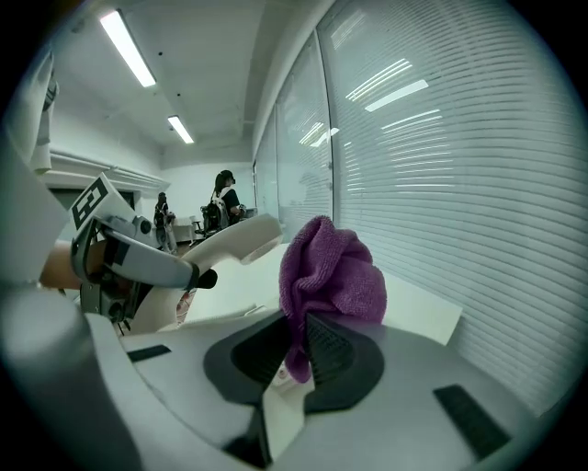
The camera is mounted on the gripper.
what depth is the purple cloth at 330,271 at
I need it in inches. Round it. It's about 3 in away.
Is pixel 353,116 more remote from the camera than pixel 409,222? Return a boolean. True
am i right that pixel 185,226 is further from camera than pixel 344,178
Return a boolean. True
